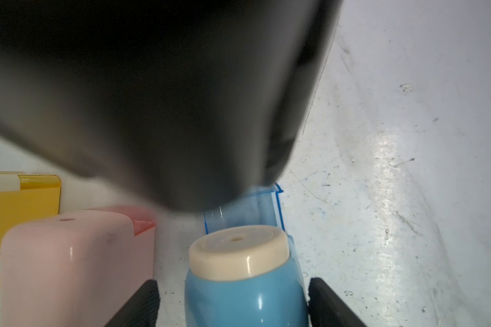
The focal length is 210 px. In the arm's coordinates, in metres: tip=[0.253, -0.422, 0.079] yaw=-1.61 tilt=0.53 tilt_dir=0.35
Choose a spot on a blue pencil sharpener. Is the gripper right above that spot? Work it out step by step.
Blue pencil sharpener: at (244, 303)
Going straight down, the gripper lands at: (238, 238)
Offset right in the picture ≈ 0.014 m
Offset up in the picture ≈ 0.008 m, ignoring height (the point only appears below the landing spot because of the viewpoint)
Picture right, in the arm's axes = (cos(yaw), sin(yaw)) = (cos(-1.61), sin(-1.61)) = (-0.039, -0.999)
Picture up, in the arm's axes = (-sin(yaw), cos(yaw)) = (0.999, -0.039)
Move = offset right × picture right + offset up × picture up = 0.014 × (-0.039, -0.999) + 0.008 × (0.999, -0.039) = (0.007, -0.014) m
Goal = tip + move = (0.253, -0.422) + (0.007, -0.014) = (0.260, -0.436) m
Distance to move = √(0.007² + (-0.014)²) = 0.016 m
Lined up (within 0.02 m)? 0.016 < 0.02, so yes
